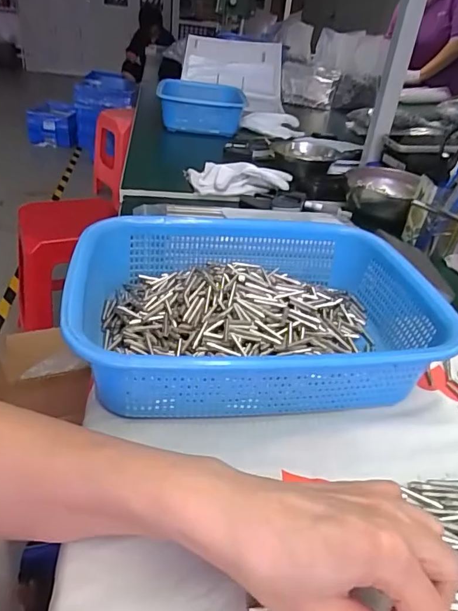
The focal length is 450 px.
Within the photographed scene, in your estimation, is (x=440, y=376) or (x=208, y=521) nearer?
(x=208, y=521)

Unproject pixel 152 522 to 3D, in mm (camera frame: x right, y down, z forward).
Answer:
(-35, 100, 214)

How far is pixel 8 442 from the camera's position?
24.6cm

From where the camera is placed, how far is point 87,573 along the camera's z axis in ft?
0.778

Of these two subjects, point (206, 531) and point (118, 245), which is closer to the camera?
point (206, 531)

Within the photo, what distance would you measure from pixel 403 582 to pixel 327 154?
726 mm

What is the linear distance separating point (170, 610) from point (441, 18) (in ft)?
7.398

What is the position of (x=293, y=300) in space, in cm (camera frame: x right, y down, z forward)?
(6.0, -0.5, 42.8)

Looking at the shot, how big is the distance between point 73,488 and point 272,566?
101 mm

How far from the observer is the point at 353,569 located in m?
0.193

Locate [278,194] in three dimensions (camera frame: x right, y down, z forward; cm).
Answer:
(7.4, -16.7, 67.1)

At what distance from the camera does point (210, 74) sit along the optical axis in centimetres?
154.7

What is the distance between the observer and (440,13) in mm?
1788

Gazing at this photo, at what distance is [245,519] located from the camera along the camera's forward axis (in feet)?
0.675

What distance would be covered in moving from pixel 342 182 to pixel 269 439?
1.731 feet

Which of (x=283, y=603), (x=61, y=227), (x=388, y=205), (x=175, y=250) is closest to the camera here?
(x=283, y=603)

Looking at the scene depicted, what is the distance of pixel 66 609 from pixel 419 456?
9.25 inches

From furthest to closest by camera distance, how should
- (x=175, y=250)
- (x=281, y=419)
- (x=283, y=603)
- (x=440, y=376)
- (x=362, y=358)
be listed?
(x=175, y=250) > (x=440, y=376) > (x=281, y=419) > (x=362, y=358) > (x=283, y=603)

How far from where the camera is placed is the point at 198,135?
1022mm

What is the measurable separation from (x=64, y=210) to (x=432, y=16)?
1.673 meters

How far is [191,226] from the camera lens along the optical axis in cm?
43.6

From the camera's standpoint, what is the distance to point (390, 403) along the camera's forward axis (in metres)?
0.352

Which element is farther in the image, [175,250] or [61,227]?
[61,227]
